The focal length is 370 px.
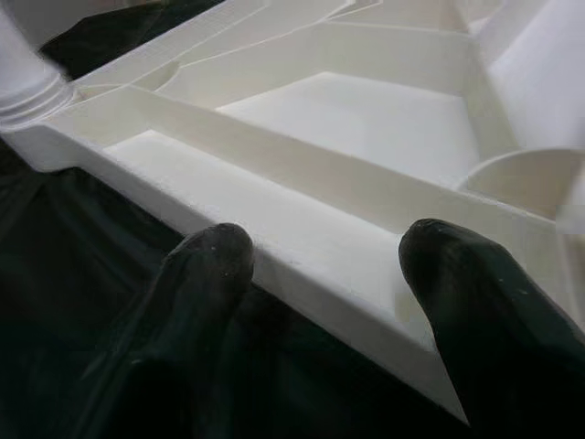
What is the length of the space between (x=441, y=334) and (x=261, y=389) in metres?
0.062

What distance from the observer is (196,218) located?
15.1 centimetres

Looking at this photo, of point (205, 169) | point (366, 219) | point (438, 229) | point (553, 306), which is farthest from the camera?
point (205, 169)

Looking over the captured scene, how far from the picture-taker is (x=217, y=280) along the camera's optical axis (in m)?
0.077

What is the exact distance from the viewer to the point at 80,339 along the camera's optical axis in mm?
138

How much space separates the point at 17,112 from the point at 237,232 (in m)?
0.208

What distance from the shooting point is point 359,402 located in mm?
108

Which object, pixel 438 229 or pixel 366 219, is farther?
pixel 366 219

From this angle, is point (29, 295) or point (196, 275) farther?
point (29, 295)

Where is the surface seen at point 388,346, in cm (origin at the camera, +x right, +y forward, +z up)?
(2.5, 9.8, -3.4)

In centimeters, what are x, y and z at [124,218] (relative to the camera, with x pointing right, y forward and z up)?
(-8.5, 18.4, 0.0)

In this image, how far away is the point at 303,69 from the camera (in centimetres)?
25.6

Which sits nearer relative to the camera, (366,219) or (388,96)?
(366,219)

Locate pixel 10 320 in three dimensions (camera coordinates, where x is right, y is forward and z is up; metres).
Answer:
(-0.117, 0.151, -0.042)

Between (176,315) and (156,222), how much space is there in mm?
125

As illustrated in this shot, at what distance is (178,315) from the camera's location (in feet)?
0.203

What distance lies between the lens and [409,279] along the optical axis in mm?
95

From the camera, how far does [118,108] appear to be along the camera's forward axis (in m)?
0.225

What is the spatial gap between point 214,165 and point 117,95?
0.281ft

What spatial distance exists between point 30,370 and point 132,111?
0.154m

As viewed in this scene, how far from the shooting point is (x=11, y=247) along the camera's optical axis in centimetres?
18.4

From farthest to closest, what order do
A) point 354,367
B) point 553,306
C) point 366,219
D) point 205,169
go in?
point 205,169 → point 366,219 → point 354,367 → point 553,306

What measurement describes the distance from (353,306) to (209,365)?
0.050 m
